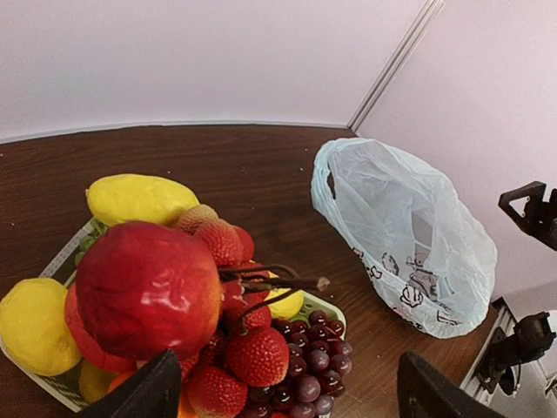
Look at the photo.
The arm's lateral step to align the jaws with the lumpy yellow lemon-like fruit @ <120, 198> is 152 mm left.
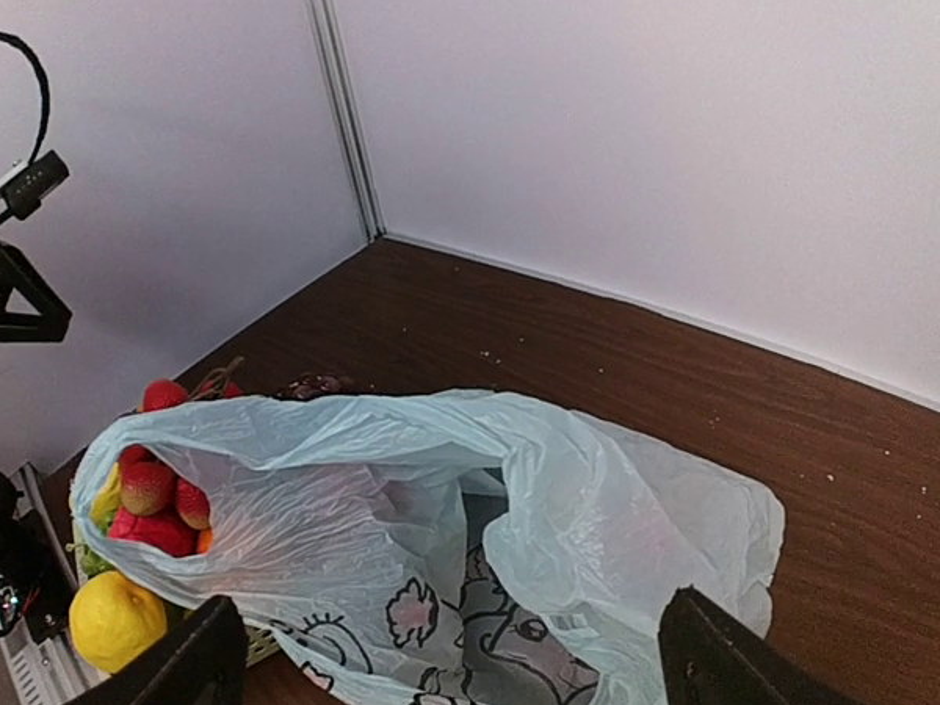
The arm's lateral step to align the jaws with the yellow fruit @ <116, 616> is 227 mm left.
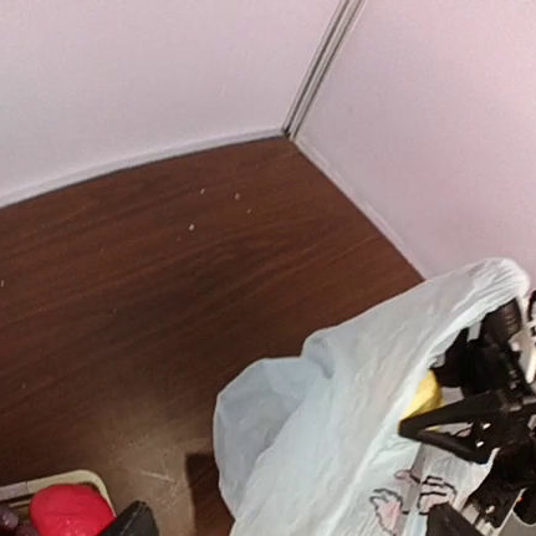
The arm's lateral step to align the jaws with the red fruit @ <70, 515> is 156 mm left.
